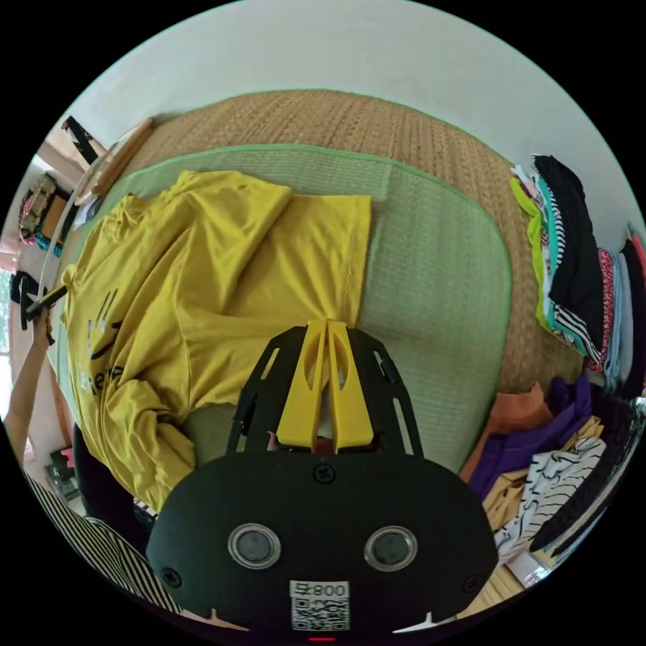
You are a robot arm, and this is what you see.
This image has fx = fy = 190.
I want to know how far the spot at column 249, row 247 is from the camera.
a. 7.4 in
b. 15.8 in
a
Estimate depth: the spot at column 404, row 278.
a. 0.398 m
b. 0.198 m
b
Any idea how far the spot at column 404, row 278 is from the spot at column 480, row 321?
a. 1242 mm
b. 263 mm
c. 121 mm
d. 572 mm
c
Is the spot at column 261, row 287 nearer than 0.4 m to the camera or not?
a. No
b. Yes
b
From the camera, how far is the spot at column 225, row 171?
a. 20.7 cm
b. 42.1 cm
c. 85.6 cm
a
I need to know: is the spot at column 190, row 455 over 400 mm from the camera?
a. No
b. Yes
a
